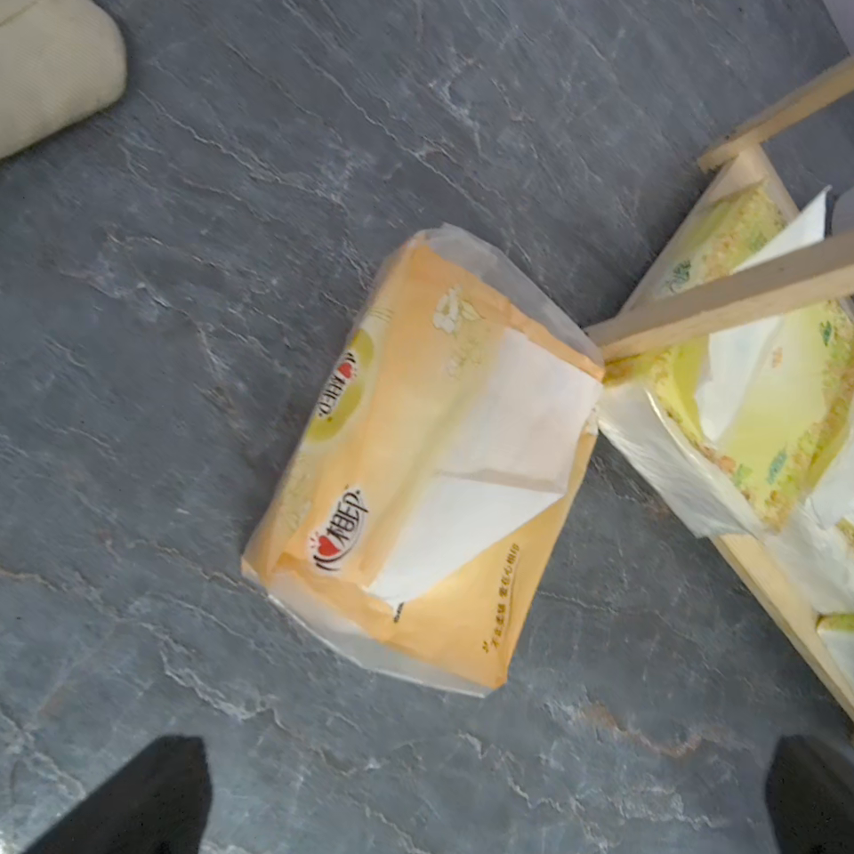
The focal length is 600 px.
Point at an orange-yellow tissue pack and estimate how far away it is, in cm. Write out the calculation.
Position in the image: (407, 533)
Edge pixels: (353, 660), (530, 281)
Size in pixels = sqrt((530 - 353)**2 + (660 - 281)**2) = 418 px
Actual size ~ 14.7 cm
Distance = focal length * actual size / size in pixels = 600 * 14.7 / 418 = 21.1 cm
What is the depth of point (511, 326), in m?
0.229
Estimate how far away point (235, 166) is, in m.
0.222
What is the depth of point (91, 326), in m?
0.196
